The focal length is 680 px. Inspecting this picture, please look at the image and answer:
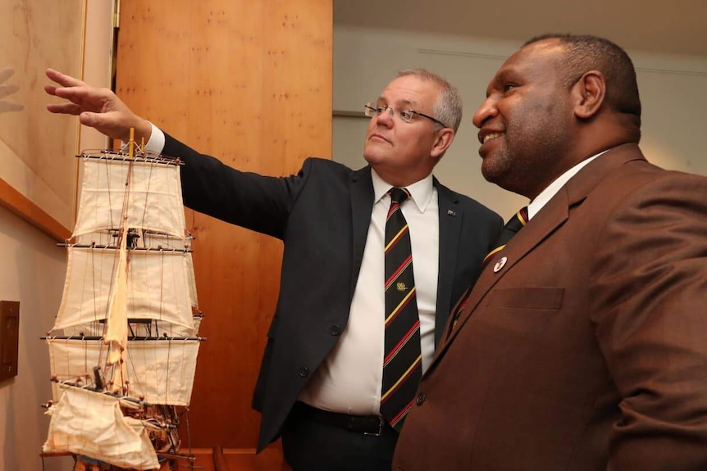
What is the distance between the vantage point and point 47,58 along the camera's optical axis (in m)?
1.59

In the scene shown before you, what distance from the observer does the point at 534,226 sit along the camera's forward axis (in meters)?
1.34

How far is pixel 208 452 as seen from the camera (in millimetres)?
2662

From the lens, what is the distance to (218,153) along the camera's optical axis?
9.37 feet

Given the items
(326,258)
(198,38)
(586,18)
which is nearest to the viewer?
(326,258)

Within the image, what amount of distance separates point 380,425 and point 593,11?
12.9 ft

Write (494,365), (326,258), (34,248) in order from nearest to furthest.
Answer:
(494,365) → (34,248) → (326,258)

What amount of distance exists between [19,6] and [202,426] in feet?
6.13

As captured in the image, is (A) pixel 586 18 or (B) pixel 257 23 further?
(A) pixel 586 18

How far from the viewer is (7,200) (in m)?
1.22

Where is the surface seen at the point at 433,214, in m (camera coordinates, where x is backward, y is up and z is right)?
(-2.23, 0.07, 0.26)

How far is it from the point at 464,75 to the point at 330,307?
3.30 meters

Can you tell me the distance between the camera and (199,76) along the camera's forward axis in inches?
114

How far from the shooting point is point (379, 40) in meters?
4.65

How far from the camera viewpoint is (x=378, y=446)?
6.34 ft

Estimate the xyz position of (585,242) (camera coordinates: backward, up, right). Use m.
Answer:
(-1.16, -0.01, 0.39)

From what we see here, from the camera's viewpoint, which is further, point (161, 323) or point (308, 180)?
point (308, 180)

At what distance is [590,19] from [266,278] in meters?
3.38

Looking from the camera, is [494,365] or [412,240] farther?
[412,240]

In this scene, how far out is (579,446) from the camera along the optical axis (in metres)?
1.09

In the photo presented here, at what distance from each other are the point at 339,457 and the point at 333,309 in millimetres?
419

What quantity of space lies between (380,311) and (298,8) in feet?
5.26

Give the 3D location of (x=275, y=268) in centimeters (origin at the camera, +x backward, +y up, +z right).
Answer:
(-283, -14, -33)
